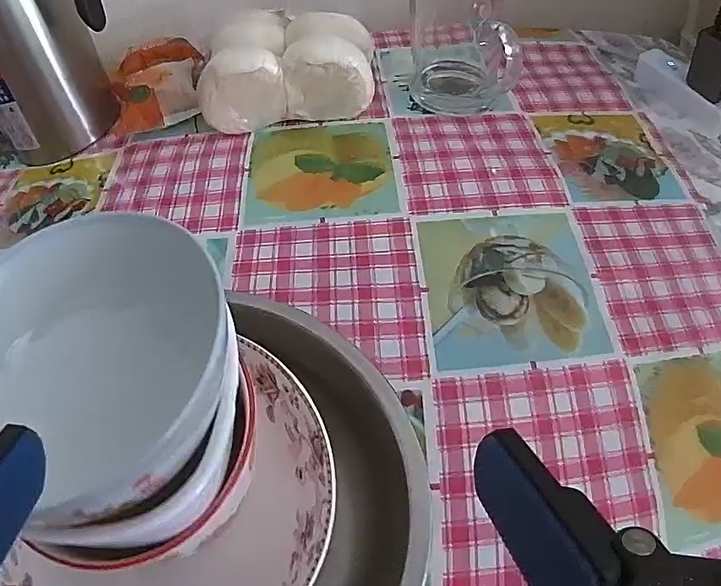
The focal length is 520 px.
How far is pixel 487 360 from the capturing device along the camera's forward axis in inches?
11.60

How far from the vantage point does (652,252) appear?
1.096ft

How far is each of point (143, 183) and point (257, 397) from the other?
249mm

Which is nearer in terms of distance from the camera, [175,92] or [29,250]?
[29,250]

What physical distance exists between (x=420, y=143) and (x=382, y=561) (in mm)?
318

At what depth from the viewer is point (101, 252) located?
16.8 cm

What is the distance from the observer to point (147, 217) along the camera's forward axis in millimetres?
164

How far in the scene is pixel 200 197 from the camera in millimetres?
385

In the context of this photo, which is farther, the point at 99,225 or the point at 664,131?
the point at 664,131

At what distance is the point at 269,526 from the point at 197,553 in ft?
0.113

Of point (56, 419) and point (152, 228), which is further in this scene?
point (152, 228)

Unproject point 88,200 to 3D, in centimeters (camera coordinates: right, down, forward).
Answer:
(-23.1, -8.0, 39.6)

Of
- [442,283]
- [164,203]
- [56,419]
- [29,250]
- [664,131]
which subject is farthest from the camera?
[664,131]

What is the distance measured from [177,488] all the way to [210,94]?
0.347m

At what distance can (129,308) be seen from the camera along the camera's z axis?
0.544ft

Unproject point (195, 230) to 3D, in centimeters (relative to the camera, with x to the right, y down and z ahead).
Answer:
(-12.0, -4.6, 36.6)

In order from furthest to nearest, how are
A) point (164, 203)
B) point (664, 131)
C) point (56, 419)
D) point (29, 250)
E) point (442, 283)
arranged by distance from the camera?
point (664, 131), point (164, 203), point (442, 283), point (29, 250), point (56, 419)

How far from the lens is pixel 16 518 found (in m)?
0.077

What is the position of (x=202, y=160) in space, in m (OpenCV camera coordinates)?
(-0.130, -0.111, 0.408)

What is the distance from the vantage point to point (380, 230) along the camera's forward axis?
357 mm

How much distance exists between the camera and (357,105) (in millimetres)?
421

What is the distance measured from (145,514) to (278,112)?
36.5 centimetres

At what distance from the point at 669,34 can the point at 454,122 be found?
0.443 metres
